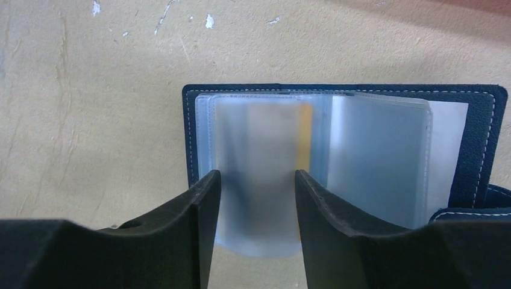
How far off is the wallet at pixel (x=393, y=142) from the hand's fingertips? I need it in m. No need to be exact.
Something like 0.07 meters.
